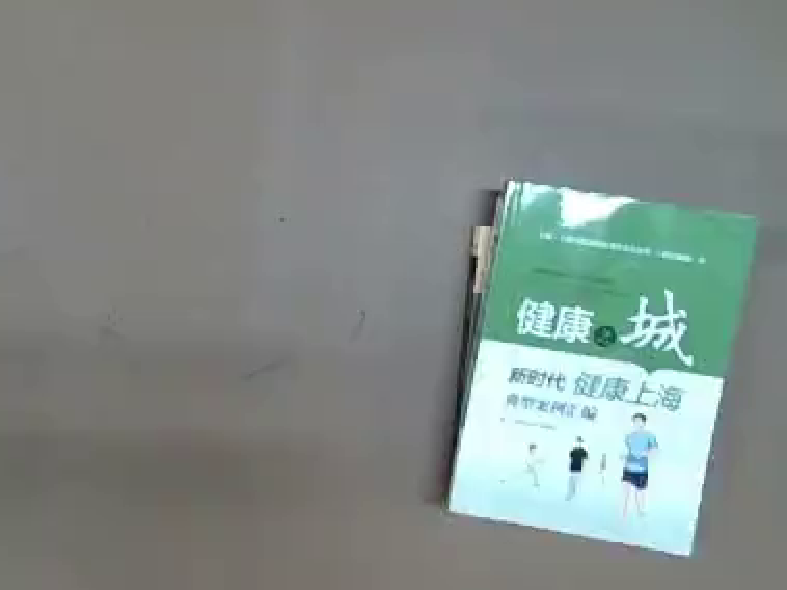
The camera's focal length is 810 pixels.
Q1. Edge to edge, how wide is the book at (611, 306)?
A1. about 17.6cm

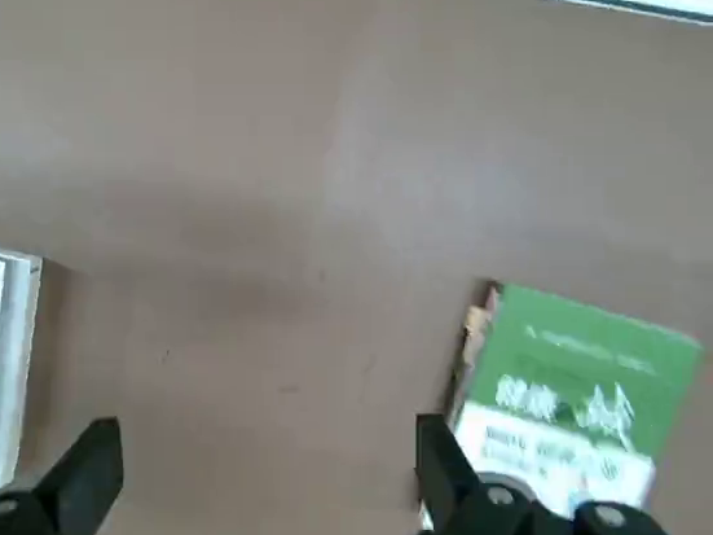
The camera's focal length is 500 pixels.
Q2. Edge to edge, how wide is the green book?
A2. about 18.3cm

